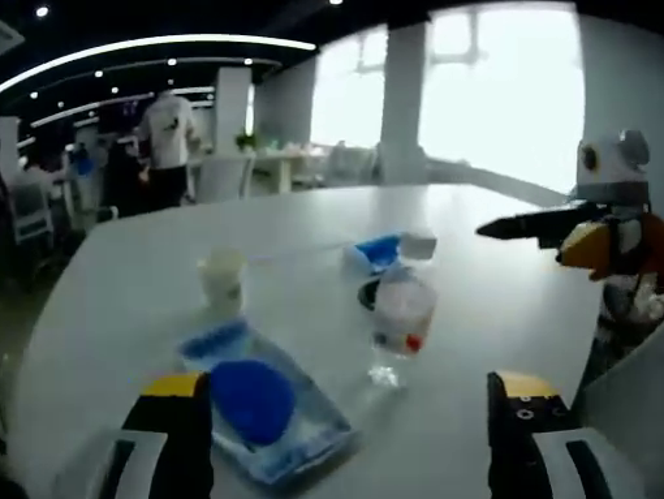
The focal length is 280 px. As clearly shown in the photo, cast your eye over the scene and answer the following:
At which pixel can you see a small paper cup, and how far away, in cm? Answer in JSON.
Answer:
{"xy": [220, 279], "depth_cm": 34.3}

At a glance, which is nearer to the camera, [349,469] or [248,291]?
[349,469]

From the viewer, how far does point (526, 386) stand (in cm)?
7.6

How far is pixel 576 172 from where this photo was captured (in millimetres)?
1439

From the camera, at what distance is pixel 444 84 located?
2.276m

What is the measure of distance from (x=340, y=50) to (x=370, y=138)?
1.661 metres

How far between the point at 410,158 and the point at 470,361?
5.239 ft

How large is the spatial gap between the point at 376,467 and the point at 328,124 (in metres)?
4.369

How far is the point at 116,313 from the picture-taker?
1.129 ft

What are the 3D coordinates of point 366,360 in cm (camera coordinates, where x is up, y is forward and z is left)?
(-13.3, 31.3, -4.1)

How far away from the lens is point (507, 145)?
6.299ft

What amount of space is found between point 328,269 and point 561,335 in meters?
0.454

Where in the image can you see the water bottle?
(396, 328)

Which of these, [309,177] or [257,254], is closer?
[257,254]

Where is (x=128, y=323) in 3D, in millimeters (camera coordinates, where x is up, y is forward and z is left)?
(-109, 328, 314)

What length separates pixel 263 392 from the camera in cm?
24.6

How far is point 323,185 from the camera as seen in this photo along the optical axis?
262.2cm

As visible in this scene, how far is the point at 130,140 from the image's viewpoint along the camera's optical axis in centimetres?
220.5

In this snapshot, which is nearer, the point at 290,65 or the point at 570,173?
the point at 570,173

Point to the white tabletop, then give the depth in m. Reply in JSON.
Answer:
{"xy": [466, 344], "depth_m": 0.335}
